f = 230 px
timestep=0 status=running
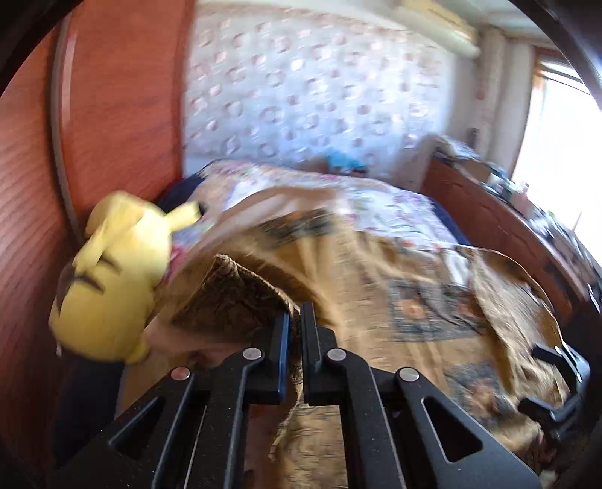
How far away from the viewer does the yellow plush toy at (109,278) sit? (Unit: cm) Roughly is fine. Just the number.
30
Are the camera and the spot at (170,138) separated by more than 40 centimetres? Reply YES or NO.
YES
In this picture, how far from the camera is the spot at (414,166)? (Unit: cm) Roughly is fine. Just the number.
184
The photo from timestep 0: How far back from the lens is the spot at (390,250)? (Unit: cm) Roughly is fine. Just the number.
31
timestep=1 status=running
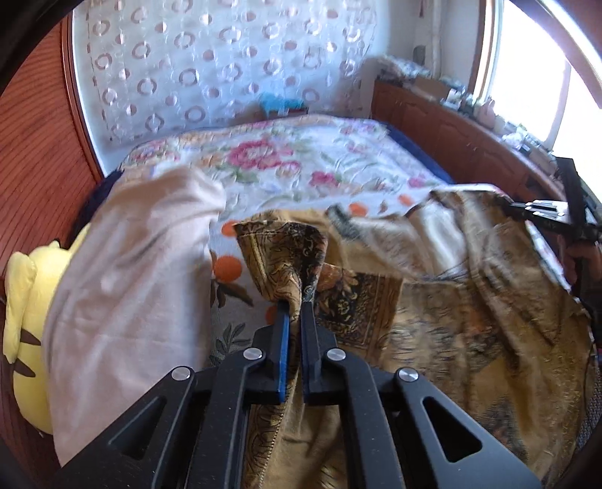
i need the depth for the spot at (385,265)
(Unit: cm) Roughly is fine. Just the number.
18
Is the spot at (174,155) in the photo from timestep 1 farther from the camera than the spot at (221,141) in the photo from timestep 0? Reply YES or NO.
NO
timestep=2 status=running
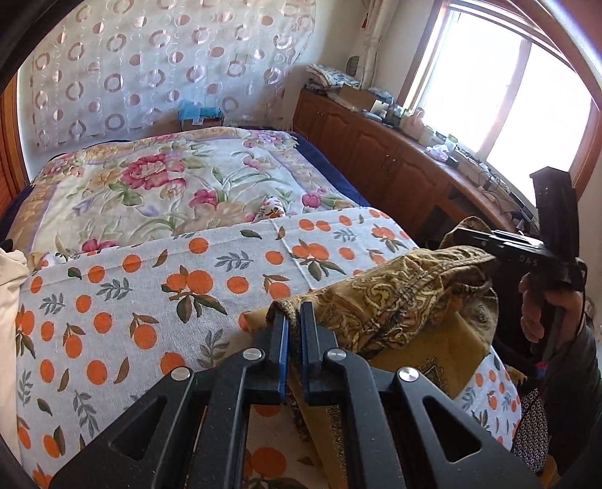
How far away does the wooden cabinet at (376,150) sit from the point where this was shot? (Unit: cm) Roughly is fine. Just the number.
127
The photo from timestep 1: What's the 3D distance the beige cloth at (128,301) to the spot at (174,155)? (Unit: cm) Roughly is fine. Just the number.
90
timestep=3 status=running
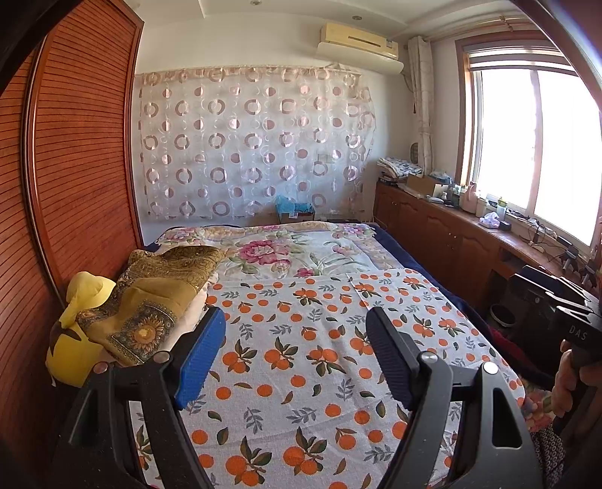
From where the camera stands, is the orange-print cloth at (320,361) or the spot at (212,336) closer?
spot at (212,336)
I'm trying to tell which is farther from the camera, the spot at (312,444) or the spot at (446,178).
spot at (446,178)
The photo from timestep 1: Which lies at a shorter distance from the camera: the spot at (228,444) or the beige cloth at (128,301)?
spot at (228,444)
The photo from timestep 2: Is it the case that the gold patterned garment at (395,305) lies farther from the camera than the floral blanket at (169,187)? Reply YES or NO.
NO
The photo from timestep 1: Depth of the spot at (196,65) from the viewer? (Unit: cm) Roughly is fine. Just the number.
108
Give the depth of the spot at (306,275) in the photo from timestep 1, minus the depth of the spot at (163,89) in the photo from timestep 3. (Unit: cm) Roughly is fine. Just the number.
-125
